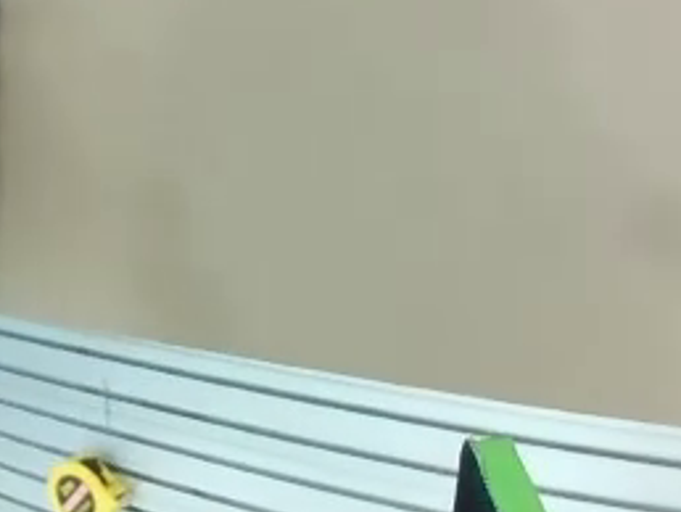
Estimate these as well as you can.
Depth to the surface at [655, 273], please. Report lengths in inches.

14.8

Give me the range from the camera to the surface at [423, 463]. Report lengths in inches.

23.3

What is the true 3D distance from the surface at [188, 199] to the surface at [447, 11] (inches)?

6.2

